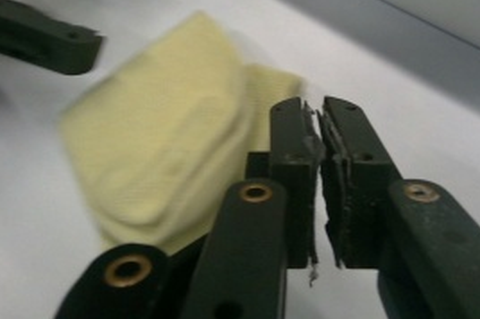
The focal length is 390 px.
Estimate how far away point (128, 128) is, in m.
0.157
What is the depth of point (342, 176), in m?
0.073
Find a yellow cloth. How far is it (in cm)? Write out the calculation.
Position in the image: (162, 129)
Edges: (98, 223), (229, 43)
Apparent size = √((229 - 98)² + (223 - 43)²) = 223 px
Physical size ≈ 8.9 cm
Distance from the camera = focal length · physical size / apparent size = 390 · 8.9 / 223 = 15.6 cm
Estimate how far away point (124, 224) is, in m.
0.128
